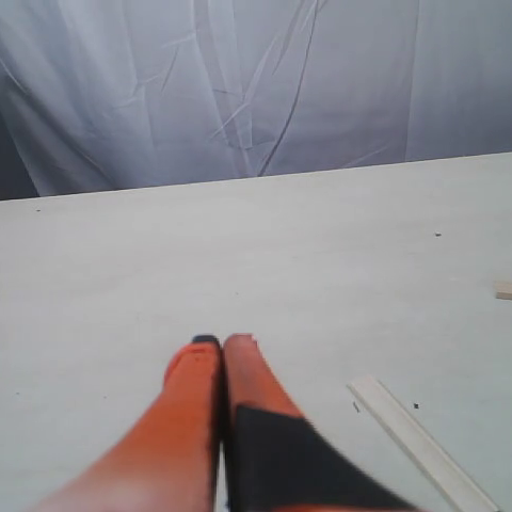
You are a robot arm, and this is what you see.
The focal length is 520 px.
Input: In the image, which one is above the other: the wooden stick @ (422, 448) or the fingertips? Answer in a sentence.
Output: In the image, the fingertips are above the wooden stick @ (422, 448).
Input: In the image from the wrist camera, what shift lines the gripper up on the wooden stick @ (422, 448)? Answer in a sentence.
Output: Jog 12.3 cm right and 16.6 cm down.
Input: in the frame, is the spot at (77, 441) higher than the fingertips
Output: No.
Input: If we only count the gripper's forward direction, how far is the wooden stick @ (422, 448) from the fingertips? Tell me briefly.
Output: 15.6 cm forward.
